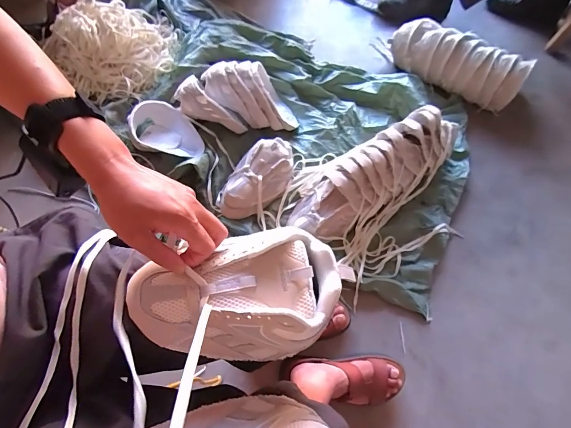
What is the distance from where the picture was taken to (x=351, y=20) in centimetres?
135.5

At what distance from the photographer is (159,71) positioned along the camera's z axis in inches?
41.60

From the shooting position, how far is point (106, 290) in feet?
1.178

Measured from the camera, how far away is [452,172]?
106.5 centimetres

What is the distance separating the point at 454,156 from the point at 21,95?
42.37 inches

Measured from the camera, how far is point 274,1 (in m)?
1.345

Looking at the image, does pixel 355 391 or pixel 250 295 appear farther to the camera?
pixel 355 391

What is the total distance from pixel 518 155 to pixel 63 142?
4.204 feet

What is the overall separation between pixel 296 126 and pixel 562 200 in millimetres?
842

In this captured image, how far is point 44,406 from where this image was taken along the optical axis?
12.91 inches

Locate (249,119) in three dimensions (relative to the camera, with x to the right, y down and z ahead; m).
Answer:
(-0.109, -0.272, 1.023)

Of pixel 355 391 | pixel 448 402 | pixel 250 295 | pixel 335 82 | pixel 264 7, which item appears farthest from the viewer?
pixel 264 7

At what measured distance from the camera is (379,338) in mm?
862

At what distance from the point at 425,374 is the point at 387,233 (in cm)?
36.3

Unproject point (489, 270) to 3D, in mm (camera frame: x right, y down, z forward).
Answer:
(557, 159, 978)

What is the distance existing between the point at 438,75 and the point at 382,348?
887mm

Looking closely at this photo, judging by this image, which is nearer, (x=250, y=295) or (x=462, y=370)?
(x=250, y=295)

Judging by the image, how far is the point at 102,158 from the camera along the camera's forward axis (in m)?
0.315

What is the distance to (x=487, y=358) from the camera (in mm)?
861

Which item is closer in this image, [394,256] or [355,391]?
[355,391]

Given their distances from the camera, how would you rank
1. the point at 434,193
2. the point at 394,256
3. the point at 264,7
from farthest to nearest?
the point at 264,7 > the point at 434,193 > the point at 394,256

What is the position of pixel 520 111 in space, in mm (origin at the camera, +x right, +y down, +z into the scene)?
(782, -338, 1248)

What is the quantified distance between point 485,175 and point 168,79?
1005mm
